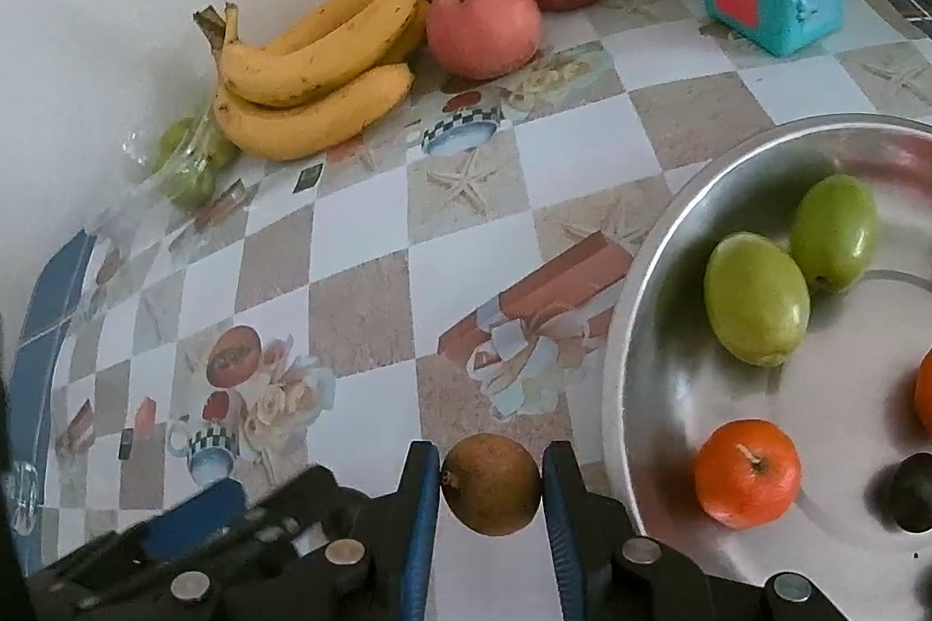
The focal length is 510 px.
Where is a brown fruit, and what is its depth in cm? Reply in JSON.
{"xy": [489, 472], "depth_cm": 11.8}
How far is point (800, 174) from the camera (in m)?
0.175
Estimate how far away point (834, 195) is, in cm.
15.5
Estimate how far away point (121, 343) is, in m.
0.351
